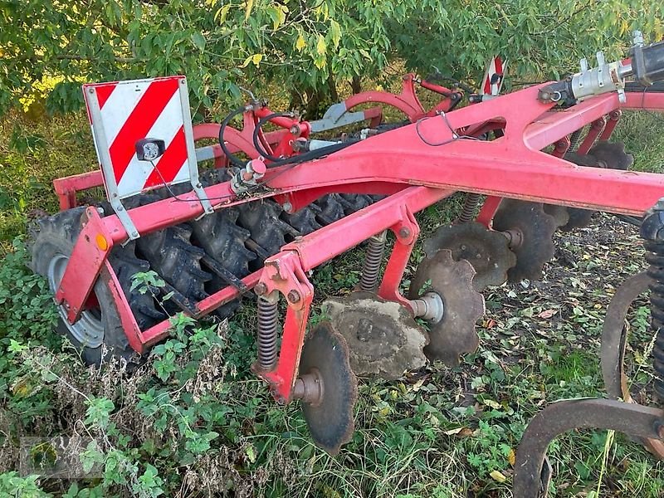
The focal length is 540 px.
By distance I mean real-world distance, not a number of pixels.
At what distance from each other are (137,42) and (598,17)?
113 inches

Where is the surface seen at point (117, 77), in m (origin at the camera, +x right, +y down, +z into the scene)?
(-1.30, -1.04, 3.29)

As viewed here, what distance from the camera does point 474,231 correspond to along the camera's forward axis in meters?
3.05

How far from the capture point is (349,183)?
2.47 m

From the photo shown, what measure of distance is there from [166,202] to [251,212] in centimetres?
69

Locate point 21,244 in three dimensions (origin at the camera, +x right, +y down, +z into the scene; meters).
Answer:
(-1.69, -0.02, 2.96)

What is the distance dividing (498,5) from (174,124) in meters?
2.72

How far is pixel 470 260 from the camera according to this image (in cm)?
310

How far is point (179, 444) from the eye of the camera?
200cm

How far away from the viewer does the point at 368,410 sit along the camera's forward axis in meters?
2.37

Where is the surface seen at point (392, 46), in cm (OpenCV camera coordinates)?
(50, -167, 448)

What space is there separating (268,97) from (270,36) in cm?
209

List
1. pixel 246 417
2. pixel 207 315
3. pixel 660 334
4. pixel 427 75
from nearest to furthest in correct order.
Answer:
pixel 660 334 < pixel 246 417 < pixel 207 315 < pixel 427 75

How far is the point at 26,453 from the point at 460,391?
183 centimetres

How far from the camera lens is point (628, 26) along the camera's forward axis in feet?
11.4

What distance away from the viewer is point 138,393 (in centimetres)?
208

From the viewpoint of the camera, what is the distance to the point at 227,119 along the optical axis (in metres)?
2.54

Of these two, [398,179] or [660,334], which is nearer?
[660,334]

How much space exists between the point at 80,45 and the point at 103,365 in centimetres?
191

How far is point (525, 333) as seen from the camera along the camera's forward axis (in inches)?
121

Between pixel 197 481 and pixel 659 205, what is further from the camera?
pixel 197 481

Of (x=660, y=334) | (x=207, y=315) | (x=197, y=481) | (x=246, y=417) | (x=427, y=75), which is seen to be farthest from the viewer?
(x=427, y=75)

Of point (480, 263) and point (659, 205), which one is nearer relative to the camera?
point (659, 205)
